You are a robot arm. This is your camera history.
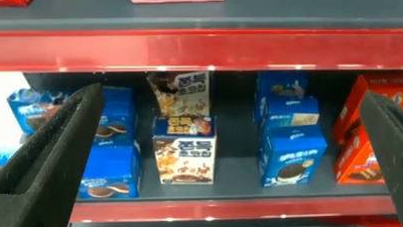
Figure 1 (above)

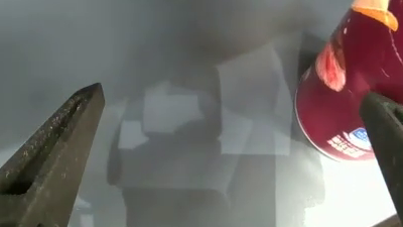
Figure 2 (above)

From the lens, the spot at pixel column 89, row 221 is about 173 mm away.
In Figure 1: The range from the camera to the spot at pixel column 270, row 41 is 303 mm.
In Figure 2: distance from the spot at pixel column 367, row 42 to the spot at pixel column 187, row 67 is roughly 107 mm
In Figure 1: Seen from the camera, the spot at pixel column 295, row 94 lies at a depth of 646 mm.
